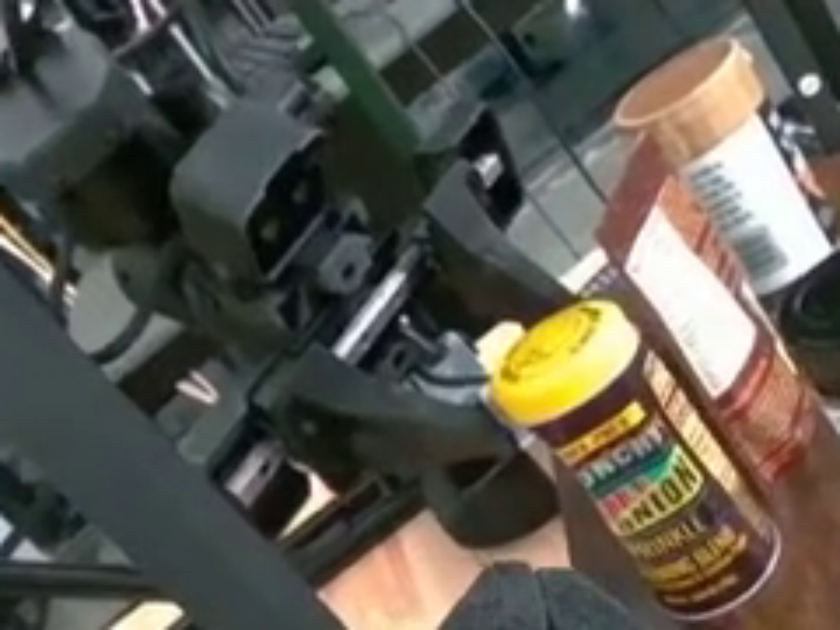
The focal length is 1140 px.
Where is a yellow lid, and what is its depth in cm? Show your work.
Pixel: (575, 348)
Opposite edges: (498, 410), (624, 315)
Span in pixels = √((624 - 498)² + (410 - 315)²) = 158 px
Real span ≈ 4.9 cm
Distance from the camera = focal length × real span / span in pixels = 1140 × 4.9 / 158 = 35.4 cm
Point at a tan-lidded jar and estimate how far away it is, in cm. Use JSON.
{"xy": [694, 103], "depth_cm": 45.5}
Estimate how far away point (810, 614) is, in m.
0.361
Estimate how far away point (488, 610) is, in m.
0.093
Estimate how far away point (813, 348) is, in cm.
28.4
